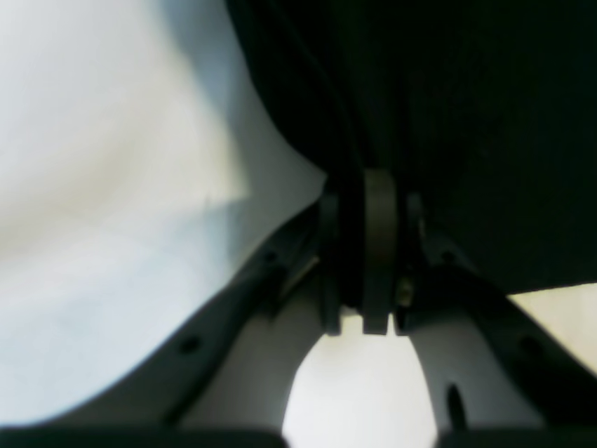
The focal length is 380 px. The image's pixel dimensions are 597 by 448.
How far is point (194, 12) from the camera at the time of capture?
11.2 cm

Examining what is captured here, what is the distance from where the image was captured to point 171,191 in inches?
4.38

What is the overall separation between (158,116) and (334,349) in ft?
0.275

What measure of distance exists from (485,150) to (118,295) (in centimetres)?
12.3

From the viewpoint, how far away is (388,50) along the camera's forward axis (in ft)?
0.389

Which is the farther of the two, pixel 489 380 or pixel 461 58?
pixel 461 58

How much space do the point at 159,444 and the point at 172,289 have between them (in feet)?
0.238

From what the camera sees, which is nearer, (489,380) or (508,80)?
(489,380)

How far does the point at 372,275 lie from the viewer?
3.76 inches

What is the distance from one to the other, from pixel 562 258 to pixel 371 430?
0.323 feet

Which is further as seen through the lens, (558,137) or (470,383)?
(558,137)

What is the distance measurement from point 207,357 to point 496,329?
4.8 cm

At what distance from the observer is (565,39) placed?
0.413ft

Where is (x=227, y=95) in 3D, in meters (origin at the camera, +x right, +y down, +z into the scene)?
(-0.020, -0.037, 0.114)

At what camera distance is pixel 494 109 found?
0.126 m

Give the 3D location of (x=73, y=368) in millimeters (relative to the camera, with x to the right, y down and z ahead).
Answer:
(-56, 37, 108)

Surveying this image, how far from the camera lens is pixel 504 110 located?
12.6cm

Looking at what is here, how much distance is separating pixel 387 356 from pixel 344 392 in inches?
0.70

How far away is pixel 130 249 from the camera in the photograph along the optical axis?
110 millimetres

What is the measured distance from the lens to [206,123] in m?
0.113

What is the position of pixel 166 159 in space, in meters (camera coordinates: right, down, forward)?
(-0.035, -0.018, 0.111)
